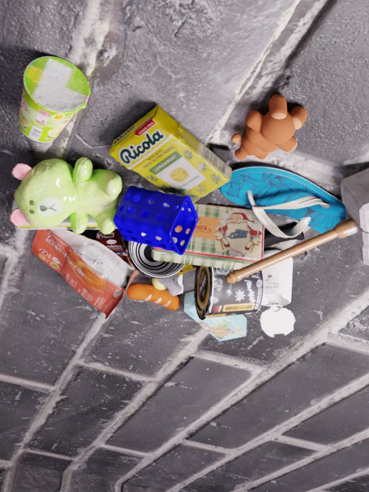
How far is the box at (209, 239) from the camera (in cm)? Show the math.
Edges: (153, 247), (257, 261)
Actual size ≈ 19.5 cm
Size in the image = √((257 − 153)² + (261 − 247)²) = 105 px
Focal length ≈ 630 px
Depth = focal length × actual size ÷ size in the image = 630 × 19.5 ÷ 105 = 117.0 cm
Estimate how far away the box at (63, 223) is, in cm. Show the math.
Edges: (12, 210), (99, 227)
Actual size ≈ 16.8 cm
Size in the image = √((99 − 12)² + (227 − 210)²) = 89 px
Depth = focal length × actual size ÷ size in the image = 630 × 16.8 ÷ 89 = 118.9 cm
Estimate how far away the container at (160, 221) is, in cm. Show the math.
Edges: (116, 208), (195, 228)
Actual size ≈ 14.1 cm
Size in the image = √((195 − 116)² + (228 − 208)²) = 81 px
Depth = focal length × actual size ÷ size in the image = 630 × 14.1 ÷ 81 = 109.7 cm
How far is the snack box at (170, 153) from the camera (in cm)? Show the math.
Edges: (130, 126), (209, 193)
Actual size ≈ 17.2 cm
Size in the image = √((209 − 130)² + (193 − 126)²) = 104 px
Depth = focal length × actual size ÷ size in the image = 630 × 17.2 ÷ 104 = 104.2 cm
